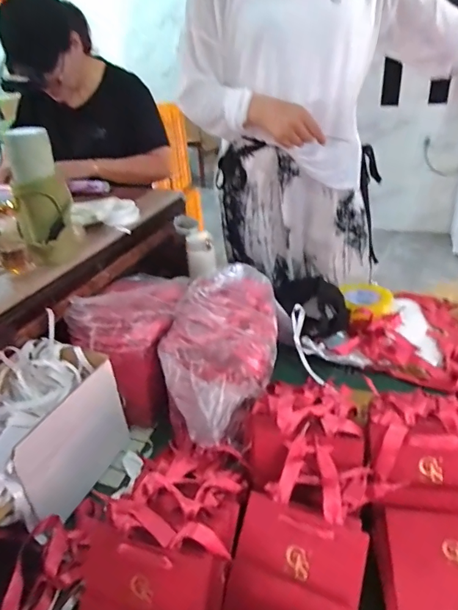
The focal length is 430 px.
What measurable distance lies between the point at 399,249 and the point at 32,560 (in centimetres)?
207.2

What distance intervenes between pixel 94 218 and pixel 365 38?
66.1 cm

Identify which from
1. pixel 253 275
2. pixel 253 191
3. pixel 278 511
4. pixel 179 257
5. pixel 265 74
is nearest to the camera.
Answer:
pixel 278 511

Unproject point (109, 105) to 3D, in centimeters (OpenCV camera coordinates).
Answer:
(-33.2, -55.5, 119.0)

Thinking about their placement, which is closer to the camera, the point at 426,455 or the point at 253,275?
the point at 426,455

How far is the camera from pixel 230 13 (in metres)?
0.843

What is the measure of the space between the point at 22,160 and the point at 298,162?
0.551 m

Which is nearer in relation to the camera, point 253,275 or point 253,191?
point 253,275

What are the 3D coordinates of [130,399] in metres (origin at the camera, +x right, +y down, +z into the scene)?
(-0.169, 0.163, 0.736)

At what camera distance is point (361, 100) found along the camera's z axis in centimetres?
223.4

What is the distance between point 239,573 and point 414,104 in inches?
92.01

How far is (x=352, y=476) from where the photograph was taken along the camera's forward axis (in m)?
0.537

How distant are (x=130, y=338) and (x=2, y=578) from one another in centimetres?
34.3

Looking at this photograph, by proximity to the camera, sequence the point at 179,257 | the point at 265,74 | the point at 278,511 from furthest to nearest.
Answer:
the point at 179,257 > the point at 265,74 > the point at 278,511

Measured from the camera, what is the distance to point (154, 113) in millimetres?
1297

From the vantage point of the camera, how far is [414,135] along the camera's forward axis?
7.484ft

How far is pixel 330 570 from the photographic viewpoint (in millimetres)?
464

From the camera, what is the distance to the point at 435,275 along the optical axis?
213.3 centimetres

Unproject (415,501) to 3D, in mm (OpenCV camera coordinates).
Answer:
(224, 237, 514)

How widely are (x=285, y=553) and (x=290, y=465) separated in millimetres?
95

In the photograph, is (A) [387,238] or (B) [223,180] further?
(A) [387,238]

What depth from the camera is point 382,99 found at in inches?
87.10

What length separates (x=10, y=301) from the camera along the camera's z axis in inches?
27.53
